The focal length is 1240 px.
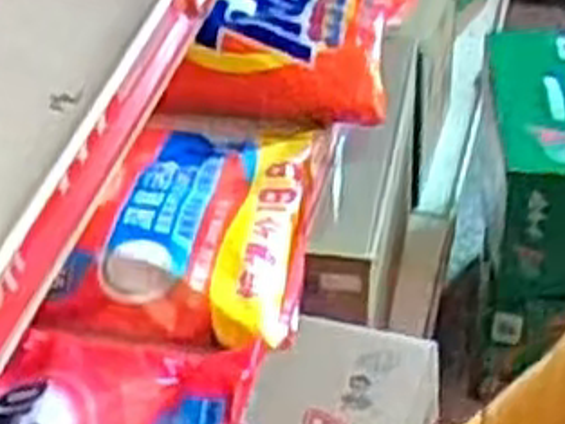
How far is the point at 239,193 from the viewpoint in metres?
1.114

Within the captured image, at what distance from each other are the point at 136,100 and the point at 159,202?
442 millimetres

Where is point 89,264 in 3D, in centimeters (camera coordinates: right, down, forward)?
(-16.0, 4.3, 102.6)

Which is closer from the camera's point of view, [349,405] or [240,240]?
[240,240]

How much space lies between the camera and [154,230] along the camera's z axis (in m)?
1.081

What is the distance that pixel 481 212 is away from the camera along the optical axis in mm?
2042

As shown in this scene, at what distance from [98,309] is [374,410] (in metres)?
0.343

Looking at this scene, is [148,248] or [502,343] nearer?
[148,248]

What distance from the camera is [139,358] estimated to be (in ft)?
3.153

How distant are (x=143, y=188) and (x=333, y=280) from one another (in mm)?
381

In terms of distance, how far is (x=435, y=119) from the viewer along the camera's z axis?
2085 millimetres

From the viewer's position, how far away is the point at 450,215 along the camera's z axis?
1.992 m

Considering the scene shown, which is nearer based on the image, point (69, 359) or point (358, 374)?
point (69, 359)

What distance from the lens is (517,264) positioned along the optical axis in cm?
167.4

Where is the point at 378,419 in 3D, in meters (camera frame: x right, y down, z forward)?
(0.095, 0.208, 1.246)

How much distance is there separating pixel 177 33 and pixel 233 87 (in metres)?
0.522

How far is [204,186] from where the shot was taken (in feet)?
3.640

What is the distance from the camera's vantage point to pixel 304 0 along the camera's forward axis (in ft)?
4.352

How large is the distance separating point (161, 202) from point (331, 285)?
38.6 centimetres

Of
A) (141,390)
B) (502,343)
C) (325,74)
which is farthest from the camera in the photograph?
(502,343)

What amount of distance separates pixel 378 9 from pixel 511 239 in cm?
49.0

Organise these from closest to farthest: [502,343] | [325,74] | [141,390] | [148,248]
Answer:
[141,390] → [148,248] → [325,74] → [502,343]

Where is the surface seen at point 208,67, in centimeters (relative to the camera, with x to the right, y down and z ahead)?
(-7.3, -14.1, 121.8)
